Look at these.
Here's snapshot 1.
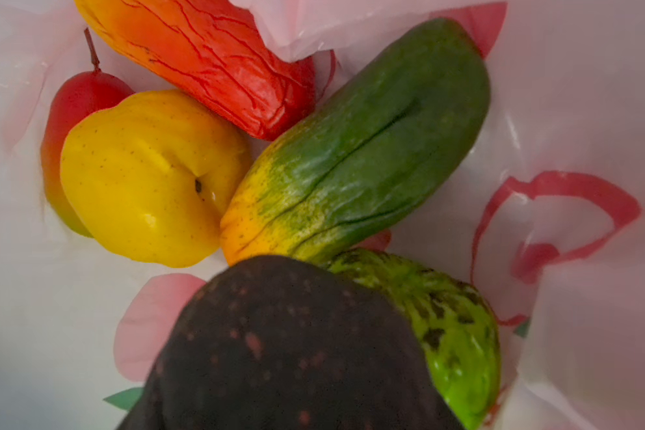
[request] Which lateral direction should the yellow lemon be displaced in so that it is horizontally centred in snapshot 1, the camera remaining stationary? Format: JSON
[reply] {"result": "right"}
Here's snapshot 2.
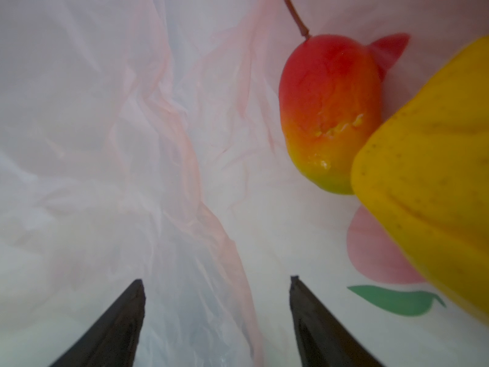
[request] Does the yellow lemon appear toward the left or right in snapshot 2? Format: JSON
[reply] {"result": "right"}
